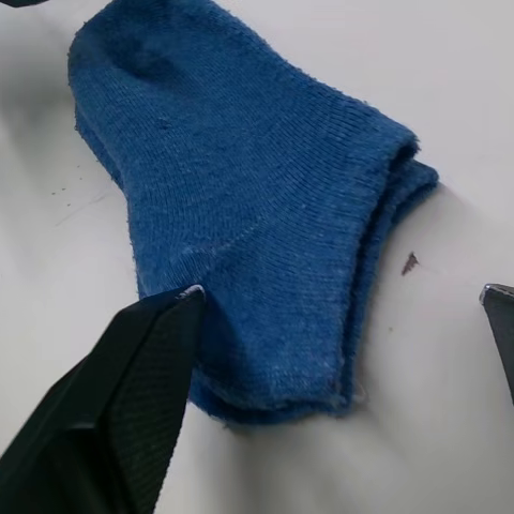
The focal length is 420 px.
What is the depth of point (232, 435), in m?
0.097
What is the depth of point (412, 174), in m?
0.109
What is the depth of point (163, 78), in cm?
14.9
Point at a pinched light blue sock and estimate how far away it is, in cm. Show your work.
Location: (266, 184)
Opposite edges: (133, 242), (414, 137)
Apparent span = √((414 - 133)² + (242 - 137)²) = 300 px
True span ≈ 7.9 cm
Depth = focal length × true span / apparent span = 420 × 7.9 / 300 = 11.1 cm
